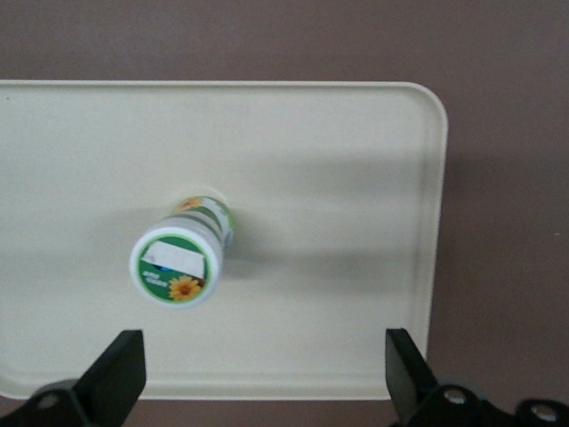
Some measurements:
1. At which pixel can you see a cream tray, and how far away, in cm? It may not be in the frame, in which case answer can't see it.
(x=321, y=138), 31.5 cm
2. The green gum at (x=179, y=264): still ahead of the fingertips after they advance 5 cm in the direction they face? Return a boolean. It may not be in the frame, in which case answer can't see it.
True
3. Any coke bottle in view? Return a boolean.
False
